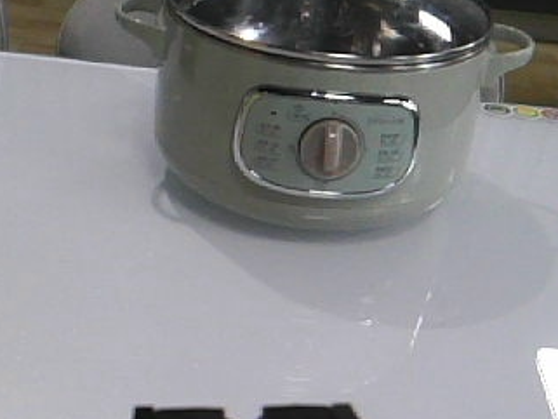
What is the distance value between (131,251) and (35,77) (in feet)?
0.983

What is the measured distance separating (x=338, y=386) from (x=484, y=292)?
0.154 meters

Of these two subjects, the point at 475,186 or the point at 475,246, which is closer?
the point at 475,246

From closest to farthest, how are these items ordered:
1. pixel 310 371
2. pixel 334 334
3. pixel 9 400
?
pixel 9 400 < pixel 310 371 < pixel 334 334

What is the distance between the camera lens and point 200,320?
526 mm

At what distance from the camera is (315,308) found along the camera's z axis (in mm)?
552

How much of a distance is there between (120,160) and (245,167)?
159 mm

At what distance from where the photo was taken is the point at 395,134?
1.851 ft

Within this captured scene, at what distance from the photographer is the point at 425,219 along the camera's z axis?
2.183ft

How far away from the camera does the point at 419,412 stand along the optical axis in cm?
47.8

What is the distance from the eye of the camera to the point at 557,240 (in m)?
0.663

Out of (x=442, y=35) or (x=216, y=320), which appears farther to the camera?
(x=442, y=35)

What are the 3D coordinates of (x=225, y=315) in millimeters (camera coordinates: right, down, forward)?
(-34, 67, 534)

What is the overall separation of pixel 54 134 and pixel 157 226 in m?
0.161

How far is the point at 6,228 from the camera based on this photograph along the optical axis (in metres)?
0.590

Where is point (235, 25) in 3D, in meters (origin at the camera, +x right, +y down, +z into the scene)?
(-0.029, -0.123, 0.577)

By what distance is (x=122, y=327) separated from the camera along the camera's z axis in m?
0.513

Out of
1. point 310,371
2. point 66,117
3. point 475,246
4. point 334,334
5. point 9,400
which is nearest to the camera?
point 9,400

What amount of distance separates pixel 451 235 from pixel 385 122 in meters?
0.134

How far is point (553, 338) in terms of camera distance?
556 mm

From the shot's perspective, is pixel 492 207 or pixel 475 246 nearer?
pixel 475 246

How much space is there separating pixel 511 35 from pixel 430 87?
0.142m

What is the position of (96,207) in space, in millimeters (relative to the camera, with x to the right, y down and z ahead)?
(-135, -1, 626)
